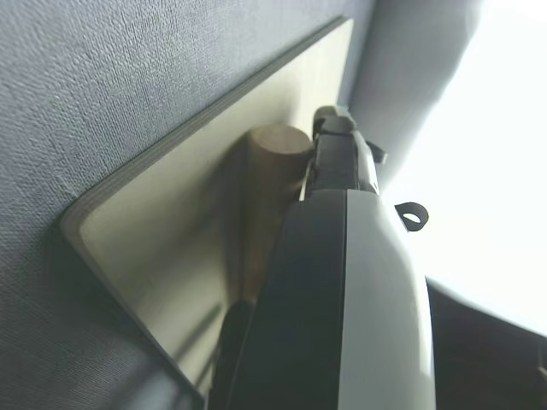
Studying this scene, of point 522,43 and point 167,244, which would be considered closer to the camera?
point 167,244

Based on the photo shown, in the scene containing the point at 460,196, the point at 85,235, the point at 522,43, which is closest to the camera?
the point at 85,235

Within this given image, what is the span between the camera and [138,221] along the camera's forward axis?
9.5 cm

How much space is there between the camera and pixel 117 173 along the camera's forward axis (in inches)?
3.38

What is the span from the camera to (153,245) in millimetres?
107

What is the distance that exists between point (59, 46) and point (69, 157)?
0.026 meters

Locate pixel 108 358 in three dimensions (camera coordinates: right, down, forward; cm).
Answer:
(-7.5, 5.7, 11.3)

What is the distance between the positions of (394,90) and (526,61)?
141 millimetres

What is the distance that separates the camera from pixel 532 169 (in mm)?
361

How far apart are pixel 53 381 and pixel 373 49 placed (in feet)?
1.326

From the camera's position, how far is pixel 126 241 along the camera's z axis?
0.304ft

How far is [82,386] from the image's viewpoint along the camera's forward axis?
0.104 metres

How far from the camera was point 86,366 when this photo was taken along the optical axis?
102mm

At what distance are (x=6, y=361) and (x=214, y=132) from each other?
9.8 cm

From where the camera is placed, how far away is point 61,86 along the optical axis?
0.064 m

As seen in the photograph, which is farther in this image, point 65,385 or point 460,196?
point 460,196

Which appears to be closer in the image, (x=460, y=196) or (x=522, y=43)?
(x=522, y=43)

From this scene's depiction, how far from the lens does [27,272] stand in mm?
71

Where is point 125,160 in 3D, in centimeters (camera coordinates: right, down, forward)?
(-5.3, -1.9, 8.9)

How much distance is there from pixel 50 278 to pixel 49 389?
0.043 metres

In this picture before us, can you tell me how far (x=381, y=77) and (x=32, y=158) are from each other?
1.241 feet

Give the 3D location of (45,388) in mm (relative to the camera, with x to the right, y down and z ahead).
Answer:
(-80, 55, 88)

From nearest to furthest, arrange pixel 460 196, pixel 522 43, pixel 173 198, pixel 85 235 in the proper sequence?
1. pixel 85 235
2. pixel 173 198
3. pixel 522 43
4. pixel 460 196
